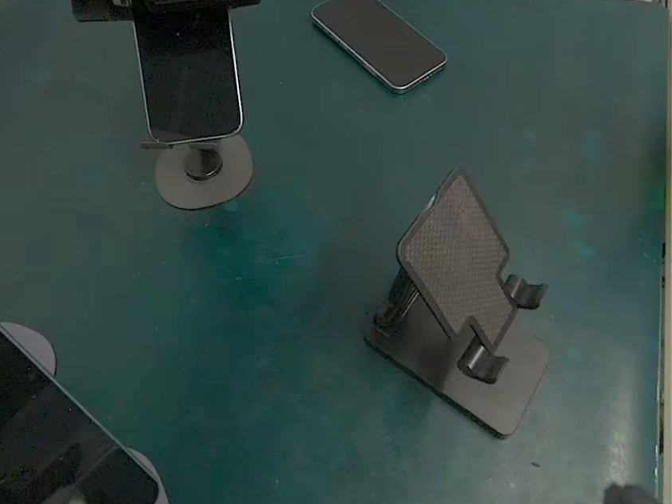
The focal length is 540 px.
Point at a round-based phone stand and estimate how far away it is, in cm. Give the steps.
Position in the image: (200, 171)
Edges: (157, 182), (253, 165)
Apparent span = √((253 − 157)² + (182 − 165)²) = 97 px
True span ≈ 8.1 cm
Depth = focal length × true span ÷ apparent span = 540 × 8.1 ÷ 97 = 45.1 cm
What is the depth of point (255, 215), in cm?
43.5
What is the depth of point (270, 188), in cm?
45.1
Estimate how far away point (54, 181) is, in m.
0.456
